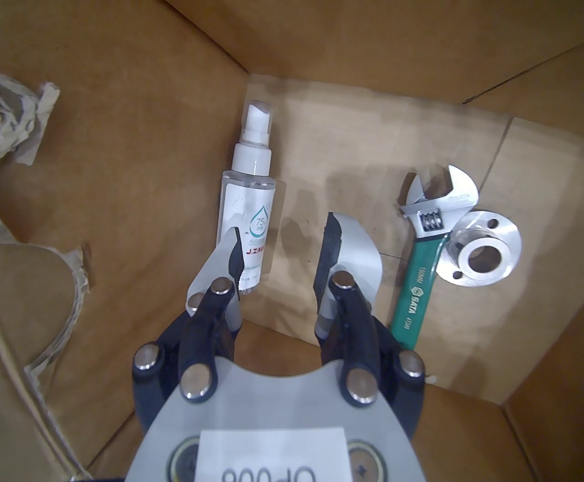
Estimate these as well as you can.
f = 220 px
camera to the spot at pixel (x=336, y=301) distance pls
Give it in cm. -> Roughly 8.2 centimetres.
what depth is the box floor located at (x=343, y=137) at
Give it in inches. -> Maybe 6.0 inches.
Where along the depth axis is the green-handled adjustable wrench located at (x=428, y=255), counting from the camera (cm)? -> Around 14.8 centimetres.
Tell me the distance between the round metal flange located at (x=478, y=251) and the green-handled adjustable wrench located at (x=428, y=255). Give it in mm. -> Estimated: 30 millimetres.
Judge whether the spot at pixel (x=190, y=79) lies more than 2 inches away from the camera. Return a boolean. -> true
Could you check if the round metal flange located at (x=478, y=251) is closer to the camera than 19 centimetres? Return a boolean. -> true
